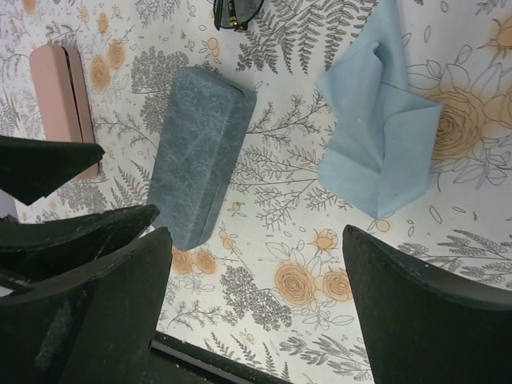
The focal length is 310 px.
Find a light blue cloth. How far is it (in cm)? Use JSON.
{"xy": [376, 163], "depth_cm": 21.5}
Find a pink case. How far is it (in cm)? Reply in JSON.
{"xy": [56, 66], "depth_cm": 36.4}
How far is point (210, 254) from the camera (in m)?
0.33
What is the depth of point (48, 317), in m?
0.06
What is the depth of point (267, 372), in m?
0.32
